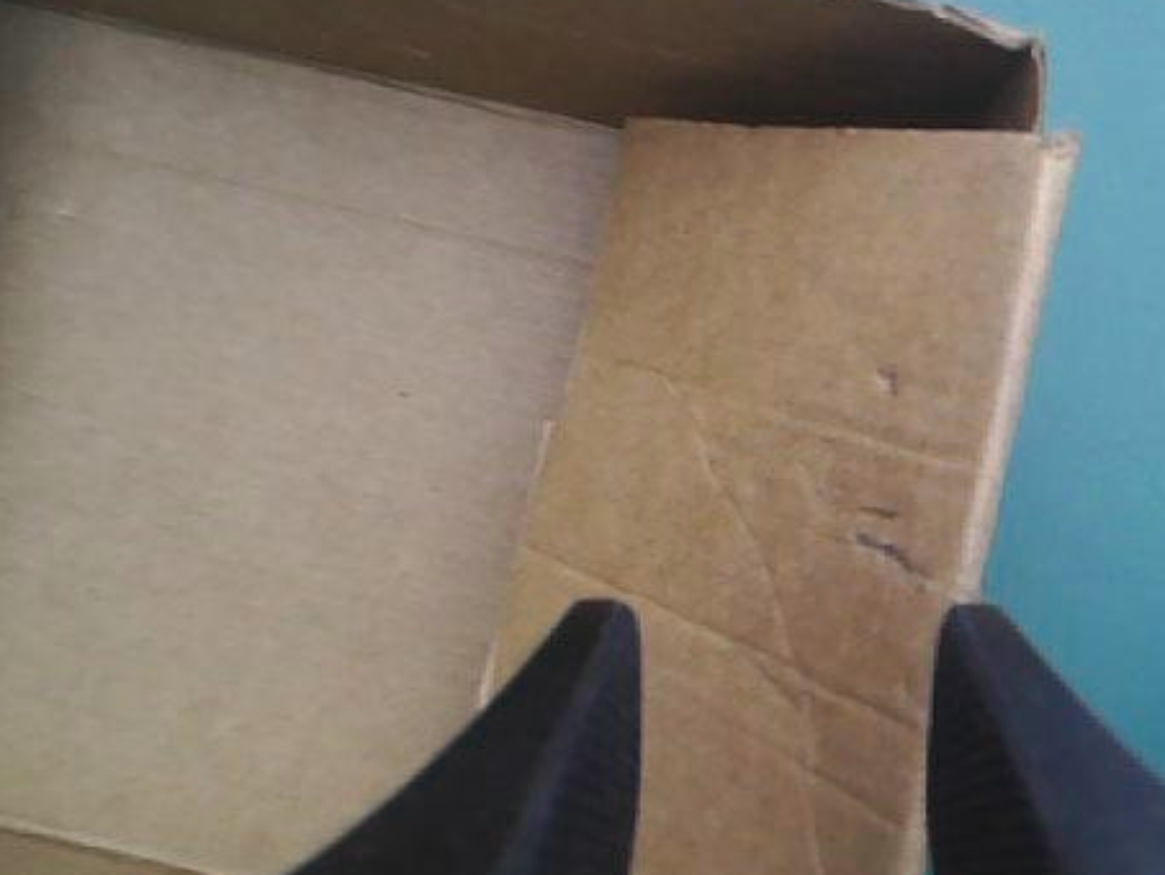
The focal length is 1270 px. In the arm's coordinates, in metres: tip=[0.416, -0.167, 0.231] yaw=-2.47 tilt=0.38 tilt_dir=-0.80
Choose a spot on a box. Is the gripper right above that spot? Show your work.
Box: at (446, 266)
Where the gripper would land: (802, 514)
Error right in the image ≈ -0.082 m
Error up in the image ≈ 0.055 m
Image right, in the arm's axes = (cos(yaw), sin(yaw)) = (cos(-2.47), sin(-2.47)) = (-0.783, -0.622)
Image up, in the arm's axes = (-sin(yaw), cos(yaw)) = (0.622, -0.783)
Move = error right * image right + error up * image up = -0.082 * (-0.783, -0.622) + 0.055 * (0.622, -0.783) = (0.098, 0.008) m
New position = tip + move = (0.416, -0.167) + (0.098, 0.008) = (0.514, -0.159) m
Distance to move = sqrt(0.098^2 + 0.008^2) = 0.098 m
Lined up (within 0.02 m)? 0.098 >= 0.02, so no
